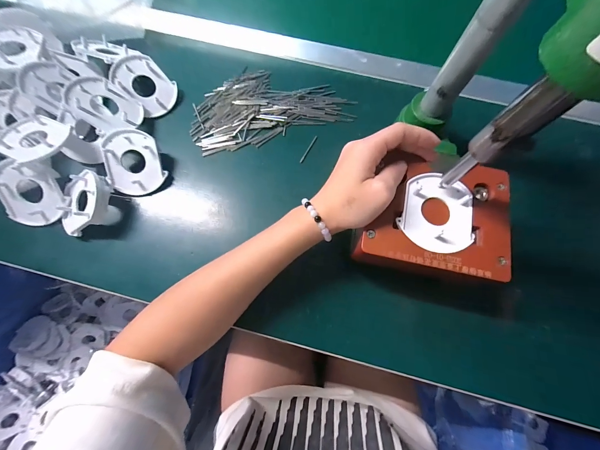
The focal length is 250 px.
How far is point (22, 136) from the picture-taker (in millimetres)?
282

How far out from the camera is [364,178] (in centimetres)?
19.6

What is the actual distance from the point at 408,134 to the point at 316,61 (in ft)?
0.714

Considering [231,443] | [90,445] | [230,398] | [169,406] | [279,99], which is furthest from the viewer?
[230,398]

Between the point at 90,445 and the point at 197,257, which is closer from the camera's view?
the point at 90,445

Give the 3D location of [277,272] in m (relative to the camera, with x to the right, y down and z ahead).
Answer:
(-0.020, 0.043, 0.230)

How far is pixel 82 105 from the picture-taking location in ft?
0.899

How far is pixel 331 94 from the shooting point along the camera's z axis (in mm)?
333

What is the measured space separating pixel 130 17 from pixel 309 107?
0.283m

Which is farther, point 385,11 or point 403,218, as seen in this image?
point 385,11

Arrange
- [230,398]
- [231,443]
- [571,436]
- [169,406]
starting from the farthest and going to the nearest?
[571,436]
[230,398]
[231,443]
[169,406]

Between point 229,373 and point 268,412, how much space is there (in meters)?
0.125

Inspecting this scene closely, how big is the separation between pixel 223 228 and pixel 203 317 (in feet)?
0.349

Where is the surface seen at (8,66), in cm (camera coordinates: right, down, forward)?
(-32.8, -17.9, 28.5)

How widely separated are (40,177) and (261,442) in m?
0.382

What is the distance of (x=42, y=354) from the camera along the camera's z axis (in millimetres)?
540

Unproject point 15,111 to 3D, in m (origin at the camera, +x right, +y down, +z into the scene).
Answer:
(-0.323, -0.129, 0.288)

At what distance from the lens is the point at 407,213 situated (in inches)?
8.56

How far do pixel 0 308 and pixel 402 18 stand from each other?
3.099 feet

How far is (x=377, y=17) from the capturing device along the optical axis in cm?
47.3

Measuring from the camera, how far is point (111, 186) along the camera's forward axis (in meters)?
0.276

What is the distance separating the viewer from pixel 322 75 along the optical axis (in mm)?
341
